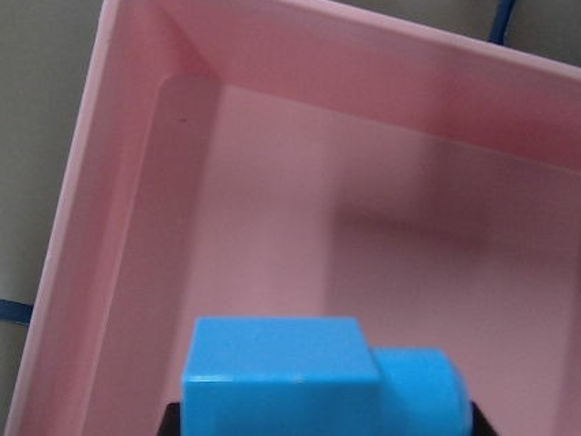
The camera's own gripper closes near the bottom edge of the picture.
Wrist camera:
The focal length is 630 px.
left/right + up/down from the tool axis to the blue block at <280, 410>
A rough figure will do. 1 cm to the left, 2 cm up.
